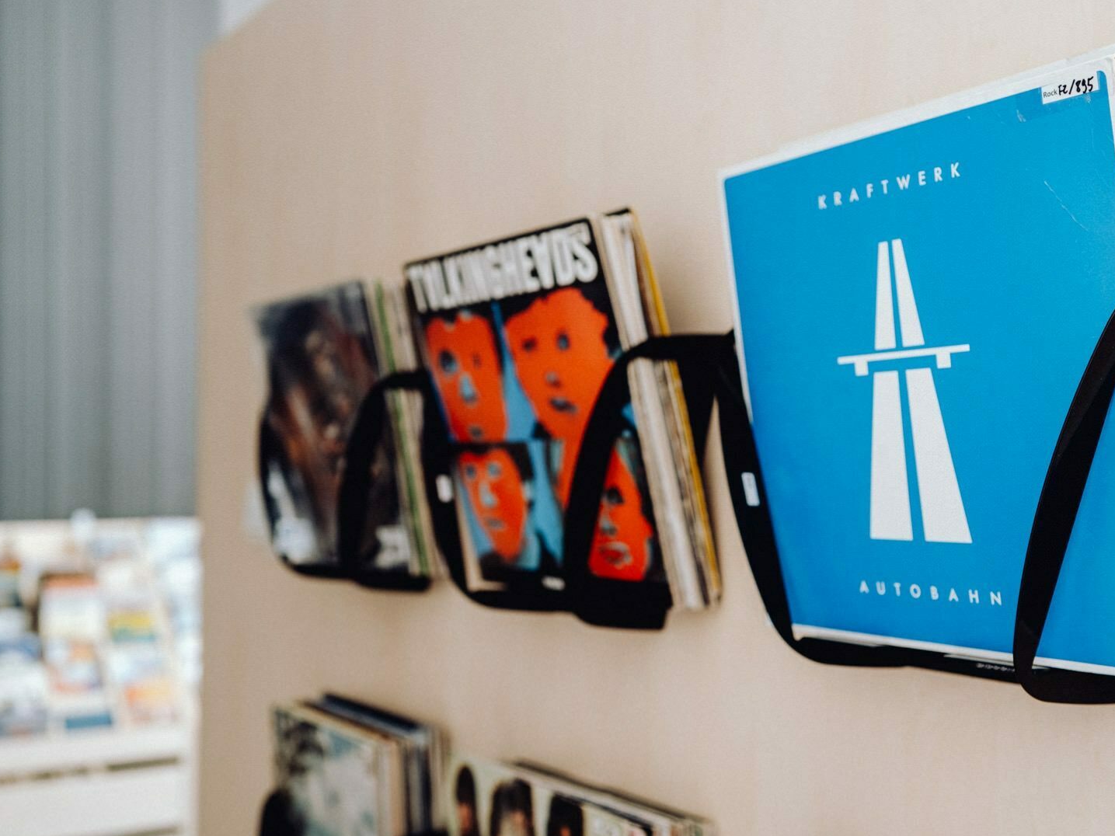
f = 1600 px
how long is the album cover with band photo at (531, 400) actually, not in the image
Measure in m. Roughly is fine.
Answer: 0.31m
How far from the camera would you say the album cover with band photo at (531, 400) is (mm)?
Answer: 1428mm
